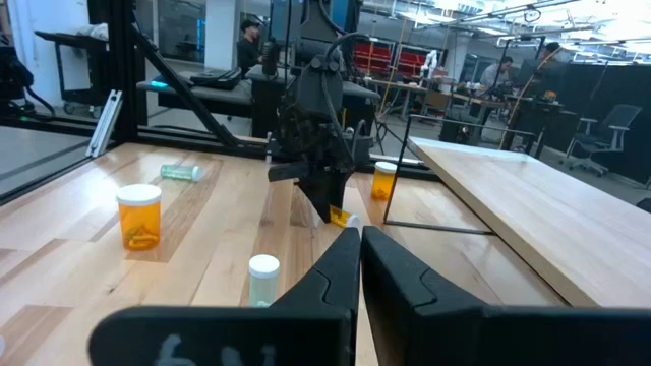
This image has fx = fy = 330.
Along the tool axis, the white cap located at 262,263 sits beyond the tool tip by 150mm.
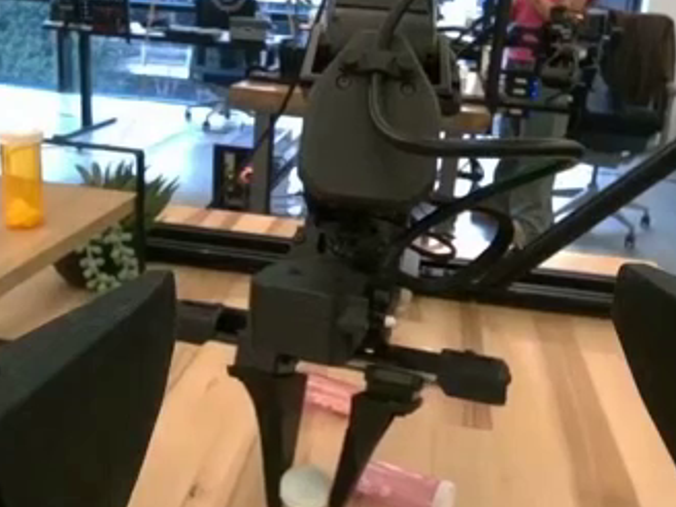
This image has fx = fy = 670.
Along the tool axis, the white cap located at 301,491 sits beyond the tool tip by 164mm.
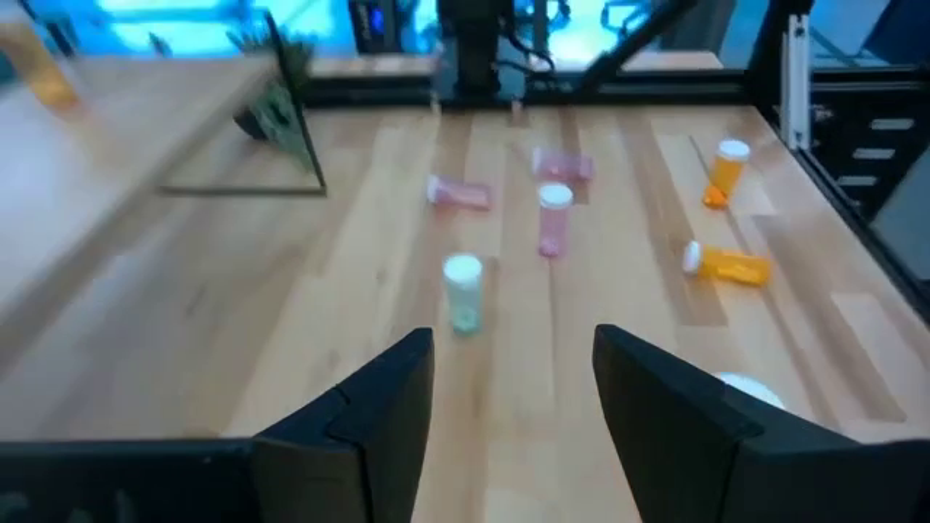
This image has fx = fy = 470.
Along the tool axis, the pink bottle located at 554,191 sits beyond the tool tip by 288mm.
